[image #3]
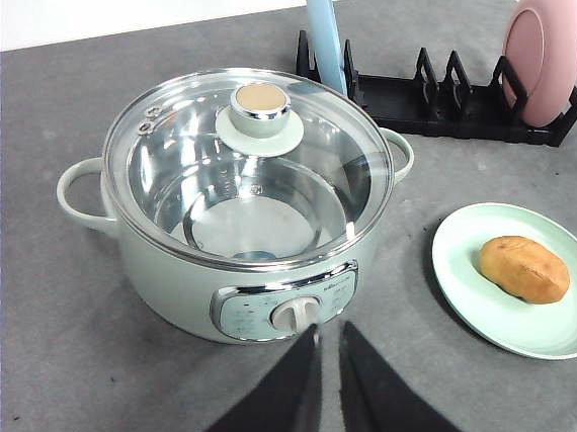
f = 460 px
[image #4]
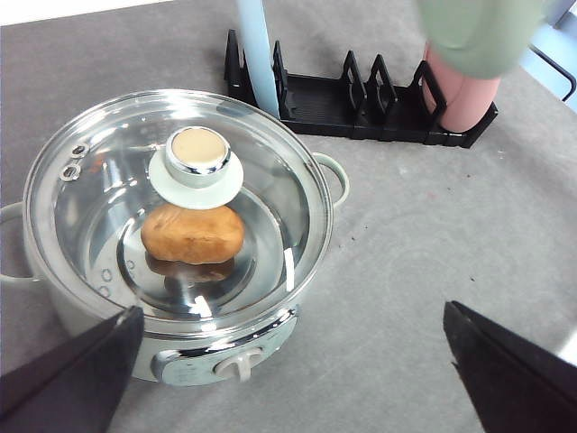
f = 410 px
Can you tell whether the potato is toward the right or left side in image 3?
right
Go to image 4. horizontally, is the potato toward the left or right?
left
